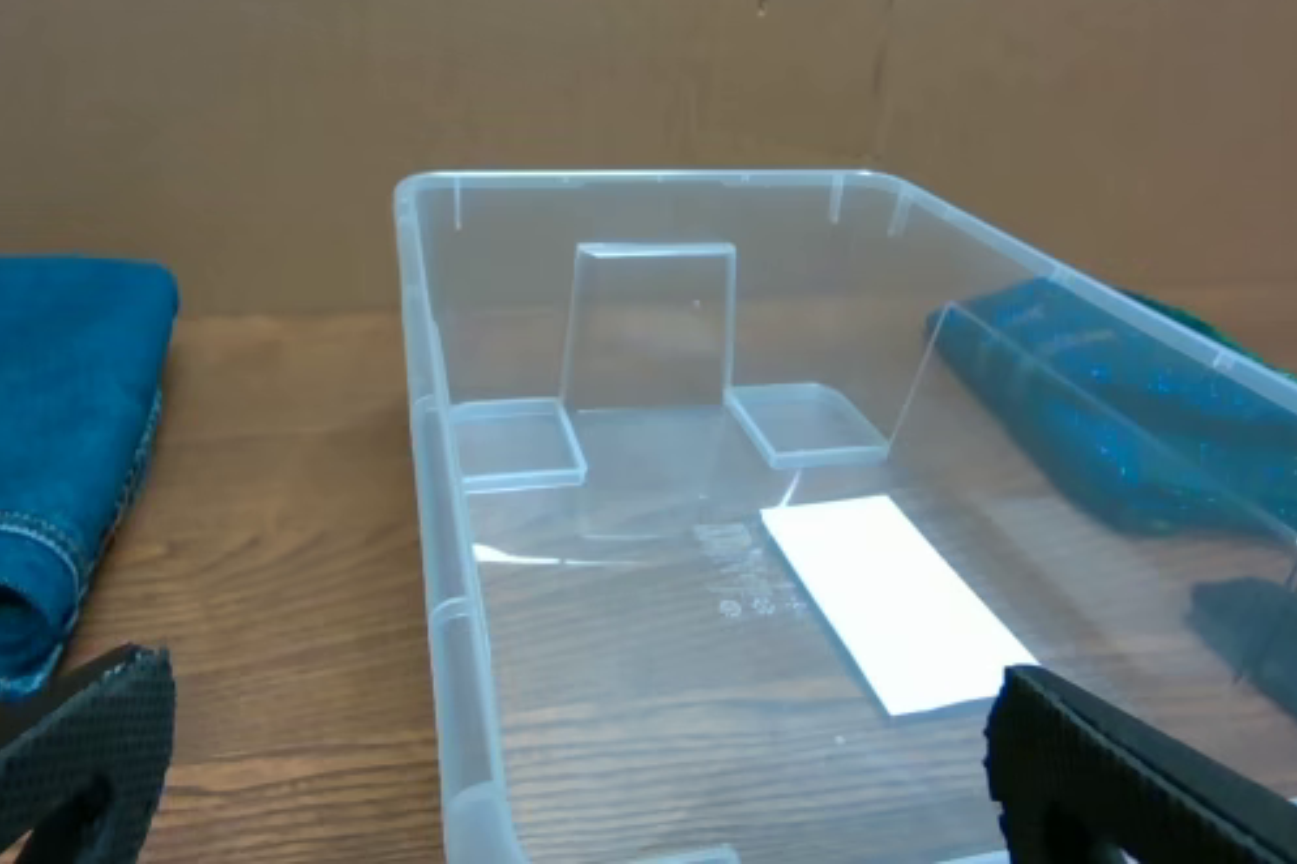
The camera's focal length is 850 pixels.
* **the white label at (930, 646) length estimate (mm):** 117
